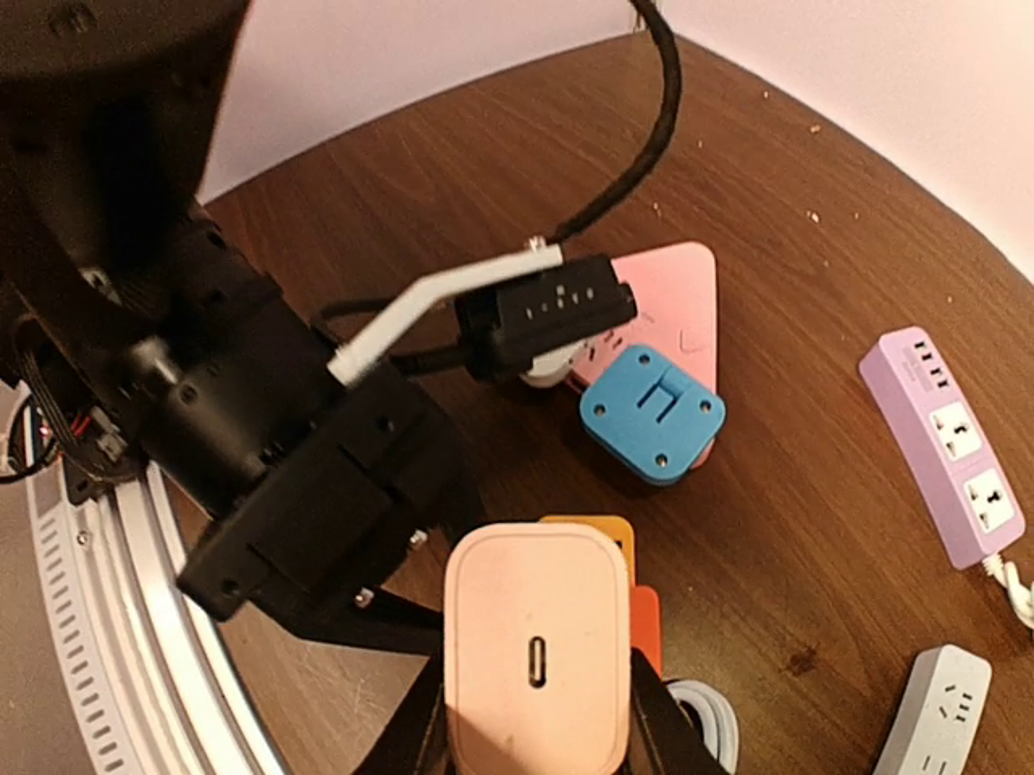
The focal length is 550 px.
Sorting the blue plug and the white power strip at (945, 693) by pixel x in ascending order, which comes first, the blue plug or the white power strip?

The blue plug.

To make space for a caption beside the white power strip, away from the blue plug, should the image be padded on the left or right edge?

Right.

